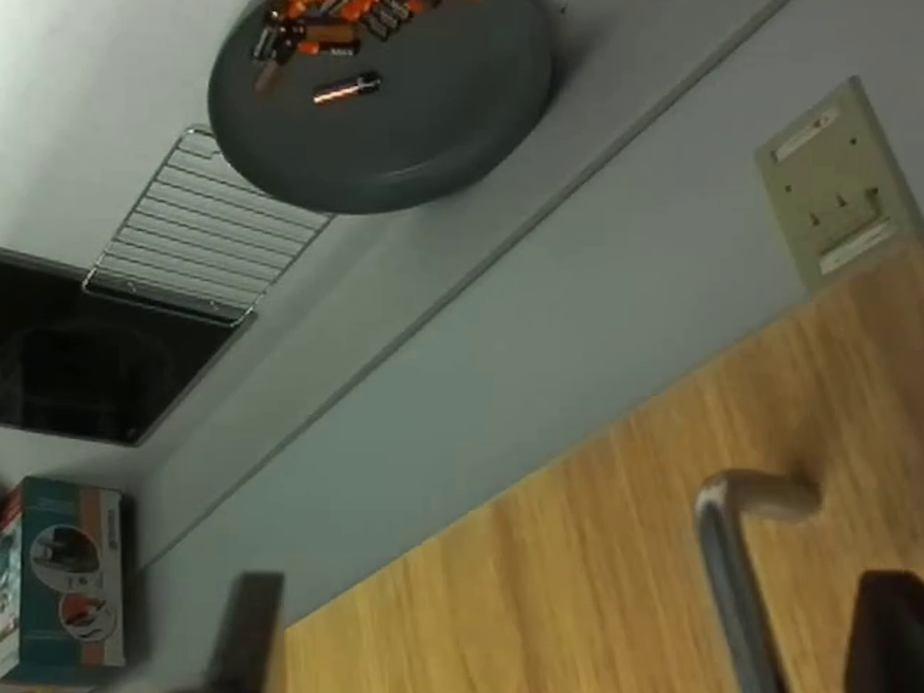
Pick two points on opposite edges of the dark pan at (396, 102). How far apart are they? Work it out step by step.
Physical span ≈ 25.9 cm
Opposite edges: (210, 122), (553, 70)
Span in pixels = sqrt((553 - 210)^2 + (122 - 70)^2) = 347 px
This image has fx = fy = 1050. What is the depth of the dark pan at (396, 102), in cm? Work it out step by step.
Distance from the camera = focal length * physical span / span in pixels = 1050 * 25.9 / 347 = 78.4 cm
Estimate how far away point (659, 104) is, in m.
0.732
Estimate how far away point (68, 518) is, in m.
1.323
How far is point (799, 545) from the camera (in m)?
0.193
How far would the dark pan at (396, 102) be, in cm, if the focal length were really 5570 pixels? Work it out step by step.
Distance from the camera = focal length * physical span / span in pixels = 5570 * 25.9 / 347 = 415.7 cm
